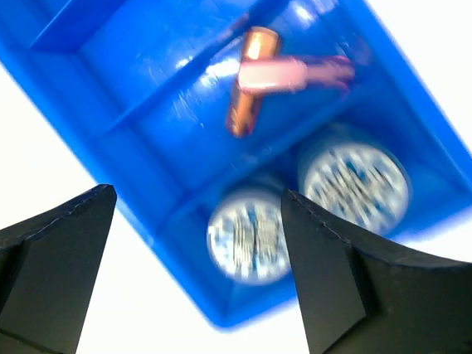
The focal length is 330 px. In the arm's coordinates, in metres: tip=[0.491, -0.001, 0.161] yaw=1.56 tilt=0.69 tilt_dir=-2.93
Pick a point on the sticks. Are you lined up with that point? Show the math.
Sticks: at (244, 101)
Going straight down, the gripper lands at: (231, 143)
Error right in the picture ≈ 0.012 m
Error up in the picture ≈ 0.037 m
Picture right, in the arm's axes = (cos(yaw), sin(yaw)) = (cos(1.56), sin(1.56)) = (0.011, 1.000)
Picture up, in the arm's axes = (-sin(yaw), cos(yaw)) = (-1.000, 0.011)
Move = error right × picture right + error up × picture up = 0.012 × (0.011, 1.000) + 0.037 × (-1.000, 0.011) = (-0.037, 0.012) m
Goal = tip + move = (0.491, -0.001) + (-0.037, 0.012) = (0.454, 0.011) m
Length of the move = √((-0.037)² + 0.012²) = 0.039 m
Lined up (within 0.02 m)? 0.039 ≥ 0.02, so no
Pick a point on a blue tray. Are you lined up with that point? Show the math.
Blue tray: at (143, 155)
Going straight down, the gripper lands at: (231, 143)
Error right in the picture ≈ -0.074 m
Error up in the picture ≈ -0.011 m
Picture right, in the arm's axes = (cos(yaw), sin(yaw)) = (cos(1.56), sin(1.56)) = (0.011, 1.000)
Picture up, in the arm's axes = (-sin(yaw), cos(yaw)) = (-1.000, 0.011)
Move = error right × picture right + error up × picture up = -0.074 × (0.011, 1.000) + (-0.011) × (-1.000, 0.011) = (0.010, -0.074) m
Goal = tip + move = (0.491, -0.001) + (0.010, -0.074) = (0.501, -0.075) m
Length of the move = √(0.010² + (-0.074)²) = 0.075 m
Lined up (within 0.02 m)? 0.075 ≥ 0.02, so no
